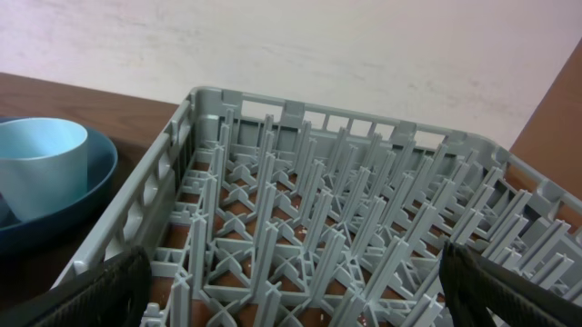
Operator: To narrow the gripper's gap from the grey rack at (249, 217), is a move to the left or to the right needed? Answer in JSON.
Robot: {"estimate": "left"}
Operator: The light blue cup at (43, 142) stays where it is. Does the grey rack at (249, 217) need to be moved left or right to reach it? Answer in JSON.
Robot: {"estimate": "left"}
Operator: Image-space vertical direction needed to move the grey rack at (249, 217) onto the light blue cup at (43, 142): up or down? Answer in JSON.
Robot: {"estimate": "up"}
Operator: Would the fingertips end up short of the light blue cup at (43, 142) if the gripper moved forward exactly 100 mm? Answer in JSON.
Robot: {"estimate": true}
